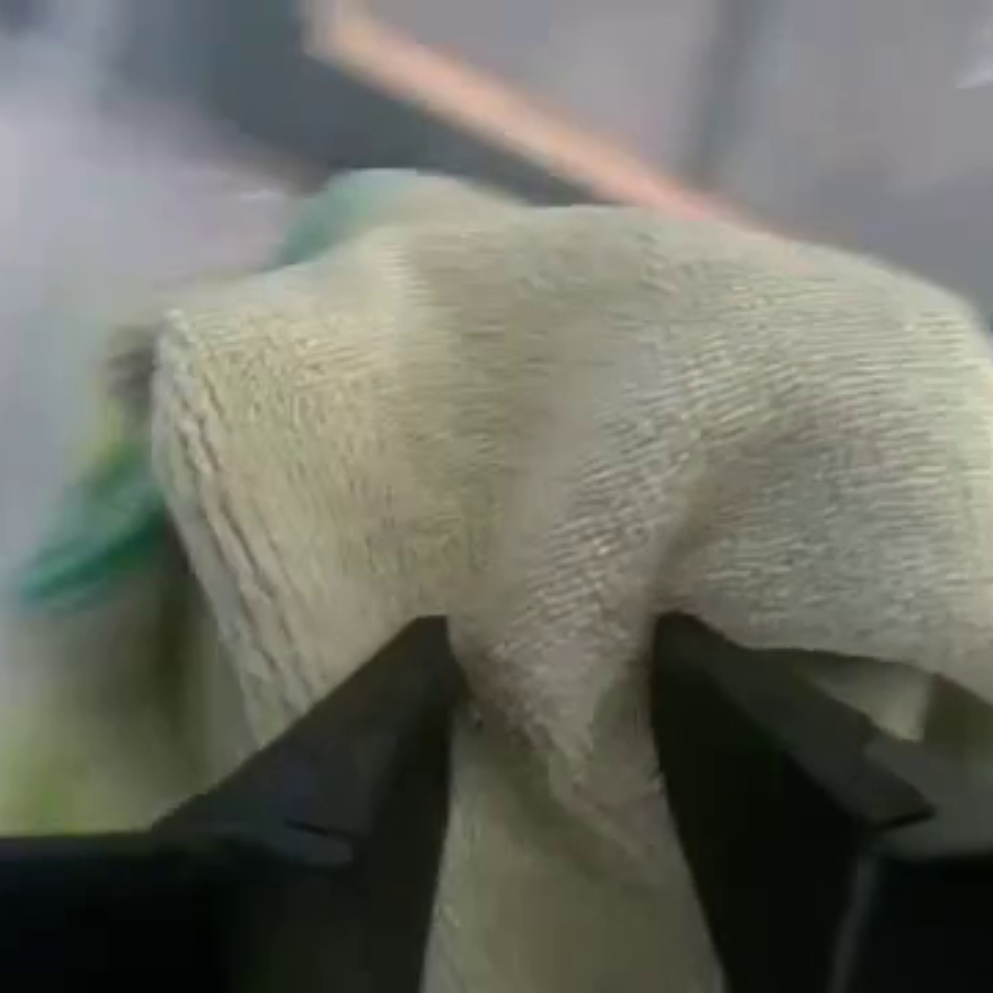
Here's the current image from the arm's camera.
claw tip to the sage towel seen at 682,473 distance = 1 inch.
